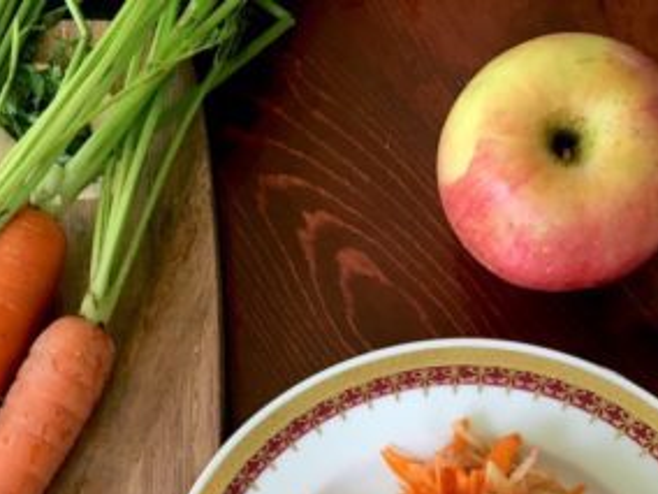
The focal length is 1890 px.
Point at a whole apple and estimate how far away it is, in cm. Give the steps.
Pixel: (566, 161)
Opposite edges: (476, 256), (656, 66)
Apparent size = sqrt((656 - 476)^2 + (256 - 66)^2) = 262 px
True size: about 7.1 cm
Distance = focal length * true size / apparent size = 1890 * 7.1 / 262 = 51.2 cm
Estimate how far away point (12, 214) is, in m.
0.56
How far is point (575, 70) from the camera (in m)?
0.51
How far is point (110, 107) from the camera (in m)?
0.55
